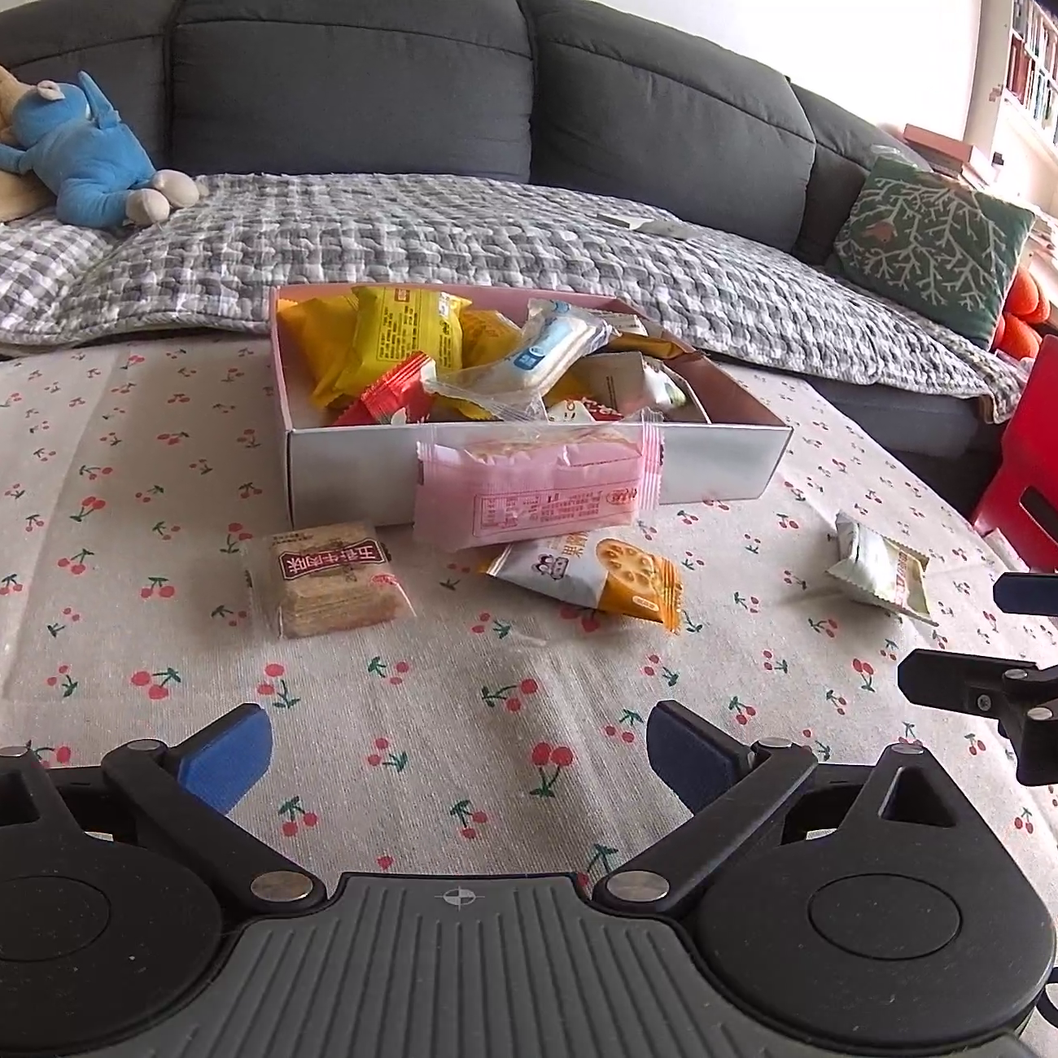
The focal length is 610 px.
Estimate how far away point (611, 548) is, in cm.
23.2
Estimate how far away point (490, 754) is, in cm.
17.9
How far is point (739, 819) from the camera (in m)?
0.072
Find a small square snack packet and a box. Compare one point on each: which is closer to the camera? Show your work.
Small square snack packet: at (327, 578), depth ≈ 20.2 cm
Box: at (340, 472), depth ≈ 22.4 cm
Depths: 20.2 < 22.4
Answer: small square snack packet
